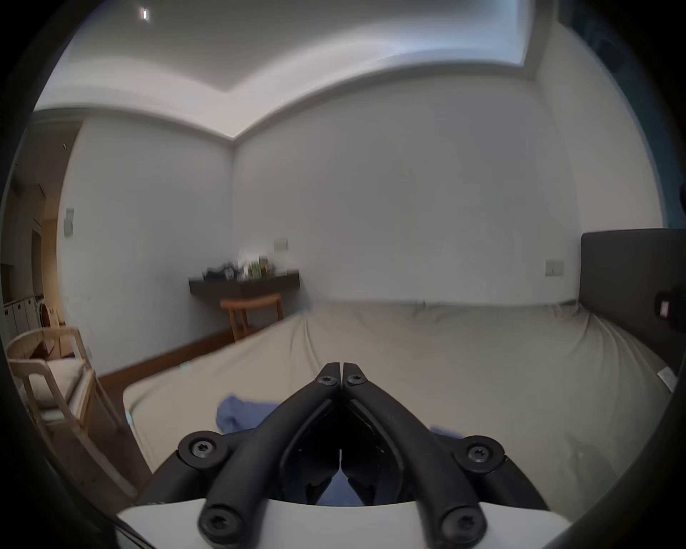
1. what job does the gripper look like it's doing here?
probably handling the blue cloth on the bed
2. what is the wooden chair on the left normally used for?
it's for sitting on.
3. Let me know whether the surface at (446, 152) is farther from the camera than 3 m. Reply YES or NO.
NO
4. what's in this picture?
a wide fisheye view of a bedroom with a black gripper in front of a bed with a beige sheet, a bit of blue cloth on it, and wooden seats and a small corner shelf off to the left.
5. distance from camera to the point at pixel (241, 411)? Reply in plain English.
I'd say 0.40 m.
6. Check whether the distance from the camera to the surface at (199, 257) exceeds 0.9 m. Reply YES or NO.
YES
